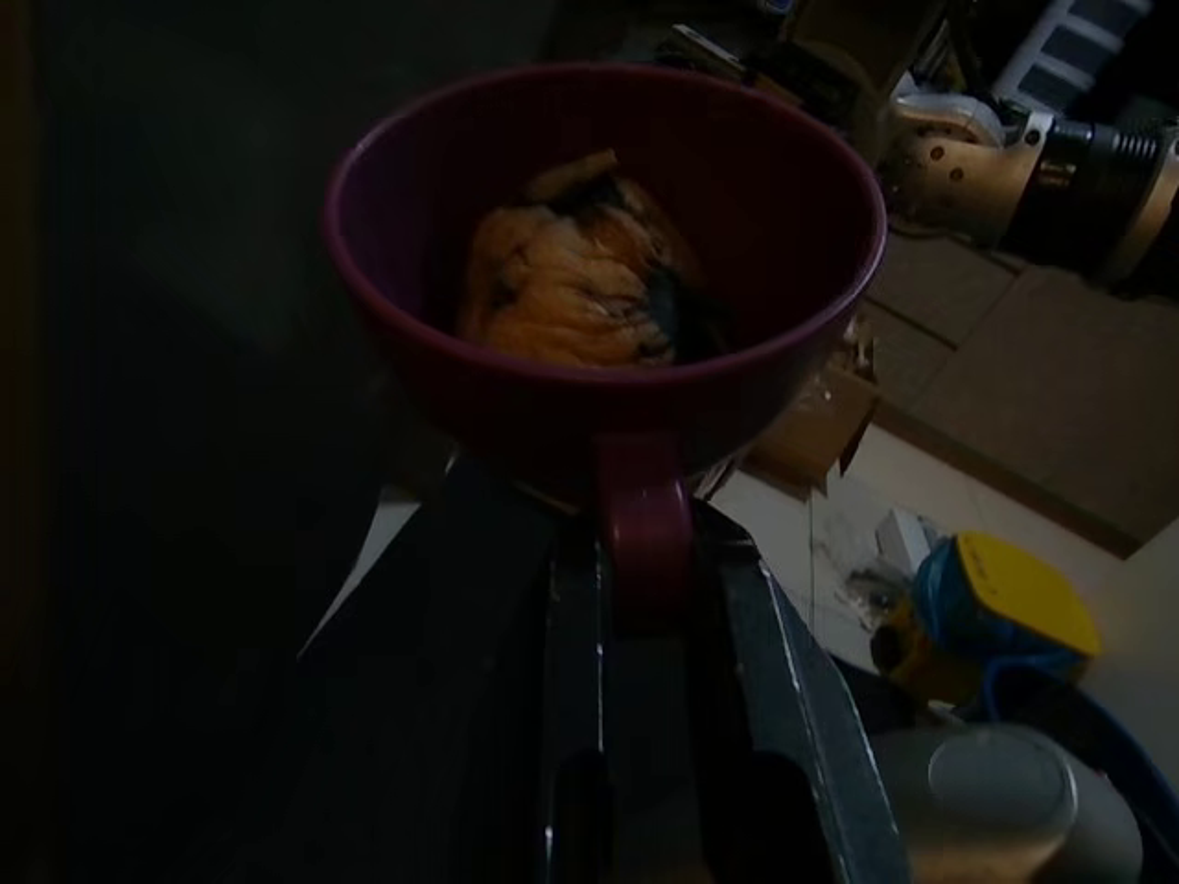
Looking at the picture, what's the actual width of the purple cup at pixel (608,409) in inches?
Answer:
About 3.2 in.
